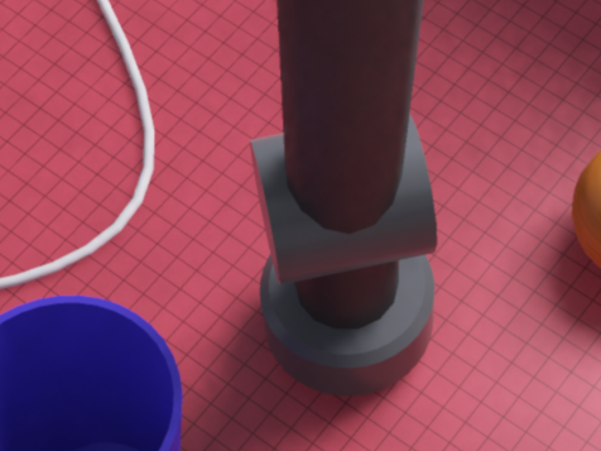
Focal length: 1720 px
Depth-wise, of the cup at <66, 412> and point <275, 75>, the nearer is the cup at <66, 412>.
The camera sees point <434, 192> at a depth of 756 mm.
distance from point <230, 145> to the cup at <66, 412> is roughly 157 mm
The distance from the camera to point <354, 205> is 587 mm.
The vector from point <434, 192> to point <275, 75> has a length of 96 mm.
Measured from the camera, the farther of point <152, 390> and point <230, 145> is point <230, 145>.
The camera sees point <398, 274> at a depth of 687 mm.
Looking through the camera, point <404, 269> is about 698 mm away.
